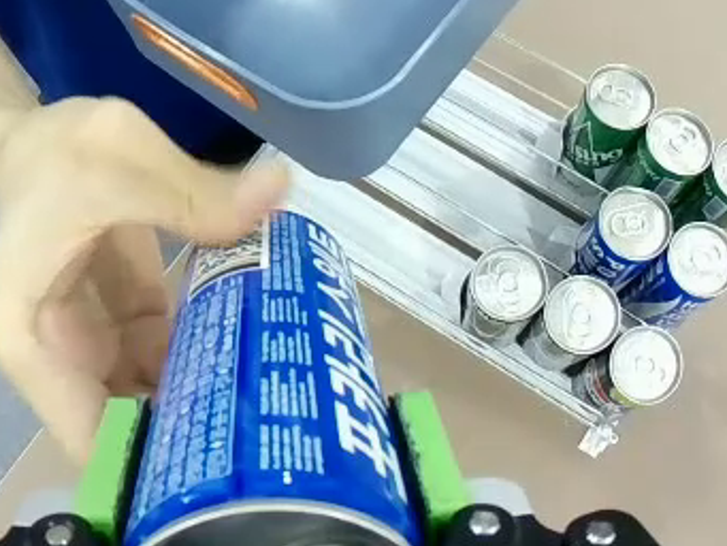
How far away does the spot at pixel column 312, row 133 sit from the point where this was shot? Answer in a sentence. The depth is 345 mm.
Report the depth value at the spot at pixel column 77, row 523. Tell me briefly. Roughly 103 mm.
In this picture, how far from the camera is the spot at pixel column 361, row 395? Answer in a sentence. It's 135 mm away.
